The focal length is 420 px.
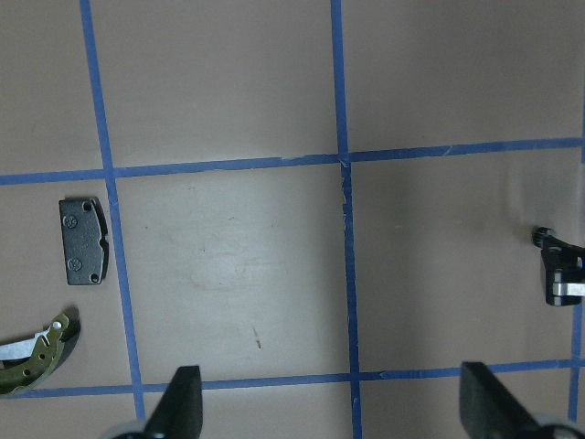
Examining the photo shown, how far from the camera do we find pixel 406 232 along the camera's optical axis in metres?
0.44

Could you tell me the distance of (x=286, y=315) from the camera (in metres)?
0.46

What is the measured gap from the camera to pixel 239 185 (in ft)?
1.42

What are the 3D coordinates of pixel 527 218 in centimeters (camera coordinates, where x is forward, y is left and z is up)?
(43.5, -23.9, 0.3)

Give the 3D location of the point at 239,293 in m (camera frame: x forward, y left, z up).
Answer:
(0.451, 0.060, -0.077)

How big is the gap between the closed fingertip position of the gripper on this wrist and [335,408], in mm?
348

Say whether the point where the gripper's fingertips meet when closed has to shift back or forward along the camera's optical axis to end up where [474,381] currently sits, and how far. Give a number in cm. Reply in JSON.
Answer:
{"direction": "back", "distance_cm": 2.7}

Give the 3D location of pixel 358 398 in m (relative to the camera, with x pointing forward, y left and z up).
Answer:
(0.470, -0.071, -0.196)

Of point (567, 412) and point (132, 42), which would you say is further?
point (567, 412)

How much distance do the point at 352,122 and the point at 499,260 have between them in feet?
0.69

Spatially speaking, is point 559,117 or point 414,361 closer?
point 559,117

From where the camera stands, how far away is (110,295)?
45.3cm

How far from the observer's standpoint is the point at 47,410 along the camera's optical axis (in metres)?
0.48

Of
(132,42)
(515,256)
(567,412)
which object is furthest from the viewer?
(567,412)

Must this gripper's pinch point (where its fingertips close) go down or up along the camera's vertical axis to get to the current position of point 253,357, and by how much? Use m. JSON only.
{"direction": "down", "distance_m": 0.091}

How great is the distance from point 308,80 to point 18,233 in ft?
1.11

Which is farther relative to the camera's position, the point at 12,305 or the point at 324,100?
the point at 12,305

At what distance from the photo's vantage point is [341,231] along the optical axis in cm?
43.9

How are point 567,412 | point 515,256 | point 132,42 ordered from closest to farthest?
point 132,42 < point 515,256 < point 567,412

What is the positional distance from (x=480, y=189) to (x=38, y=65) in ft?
1.50

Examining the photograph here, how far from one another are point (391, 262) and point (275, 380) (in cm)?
18.2

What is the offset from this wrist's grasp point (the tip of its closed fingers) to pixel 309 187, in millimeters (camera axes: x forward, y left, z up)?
(272, -2, 92)

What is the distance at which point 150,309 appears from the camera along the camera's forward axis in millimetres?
455

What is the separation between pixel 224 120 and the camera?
422mm

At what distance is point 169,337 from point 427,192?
0.31 metres

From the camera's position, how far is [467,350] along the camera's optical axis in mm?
459

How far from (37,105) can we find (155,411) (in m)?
0.41
